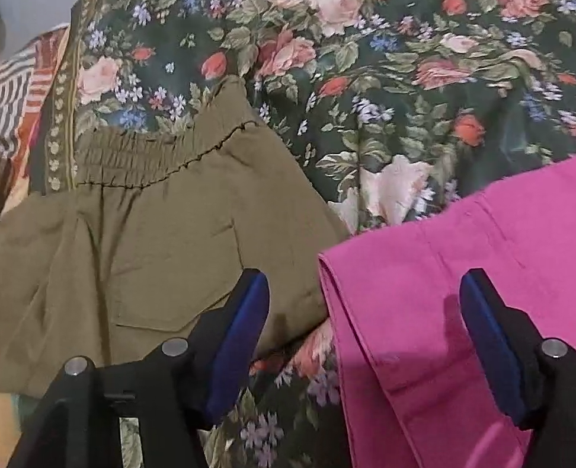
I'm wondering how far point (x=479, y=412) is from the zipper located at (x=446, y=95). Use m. Zipper not visible.
How much distance separates the camera from point (x=224, y=106) in m? 0.255 meters.
Point to the elastic waist. (x=136, y=159)
Locate the bright pink cotton pants and estimate the distance from the camera (m). (x=569, y=276), 0.128 meters
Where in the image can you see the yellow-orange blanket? Yellow-orange blanket not visible.
Tell me how far into the scene point (x=524, y=440) sits, measured from the camera. Use m. 0.102 meters.
